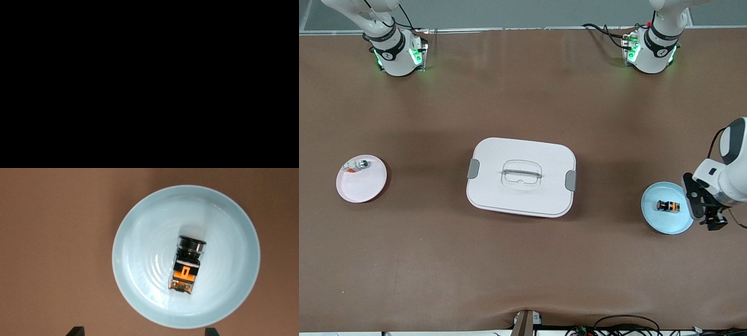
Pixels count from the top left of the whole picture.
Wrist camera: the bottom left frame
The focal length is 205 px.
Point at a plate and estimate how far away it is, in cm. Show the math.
Pixel: (140, 286)
Edge pixels: (112, 257), (260, 257)
Size in pixels = 260 − 112 = 148 px
Actual size ≈ 18.5 cm
Depth = focal length × actual size / size in pixels = 205 × 18.5 / 148 = 25.6 cm
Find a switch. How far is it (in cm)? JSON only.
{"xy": [187, 265], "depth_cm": 23.9}
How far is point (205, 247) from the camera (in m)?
0.26
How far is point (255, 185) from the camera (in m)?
0.25
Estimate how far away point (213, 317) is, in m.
0.28
